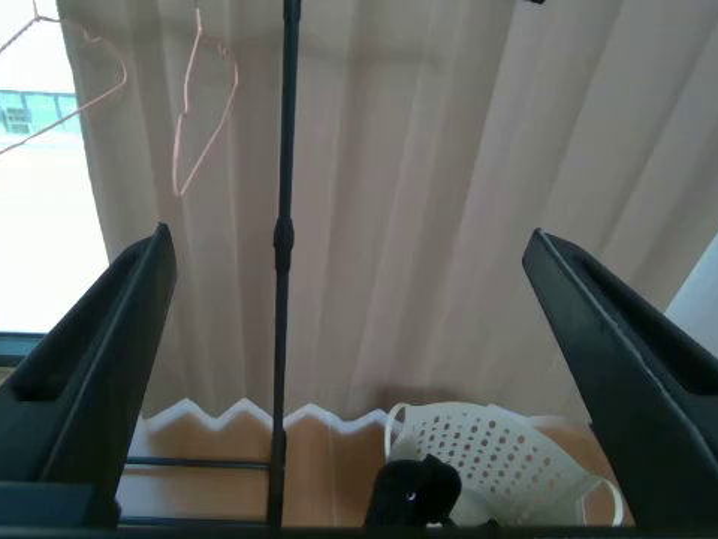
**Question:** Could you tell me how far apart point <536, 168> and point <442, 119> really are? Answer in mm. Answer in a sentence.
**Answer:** Measured point to point, point <536, 168> and point <442, 119> are 217 millimeters apart.

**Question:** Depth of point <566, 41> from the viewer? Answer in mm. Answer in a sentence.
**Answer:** From where the picture was taken, point <566, 41> is about 800 millimeters away.

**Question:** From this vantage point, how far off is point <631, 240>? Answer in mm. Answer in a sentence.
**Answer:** Seen from the camera, point <631, 240> lies at a depth of 1107 millimeters.

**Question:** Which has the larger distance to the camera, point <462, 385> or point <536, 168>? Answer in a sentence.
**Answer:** Ranking point <462, 385> and point <536, 168> by depth, the farther comes out as point <462, 385>.

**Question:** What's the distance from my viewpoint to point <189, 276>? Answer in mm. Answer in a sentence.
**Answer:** The z-distance from the camera to point <189, 276> is 1084 millimeters.

